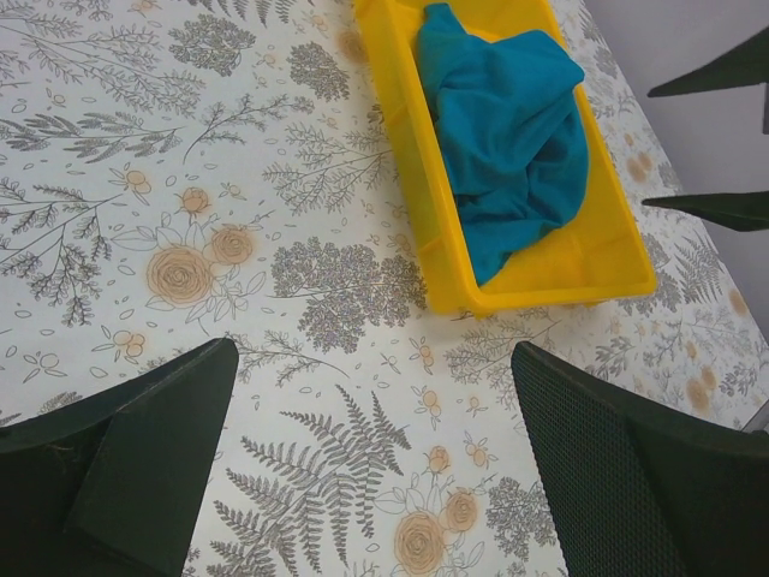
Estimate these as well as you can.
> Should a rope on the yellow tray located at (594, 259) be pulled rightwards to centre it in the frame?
no
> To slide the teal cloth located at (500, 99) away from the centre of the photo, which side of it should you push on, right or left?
left
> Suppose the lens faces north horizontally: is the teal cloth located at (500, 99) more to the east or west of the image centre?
east
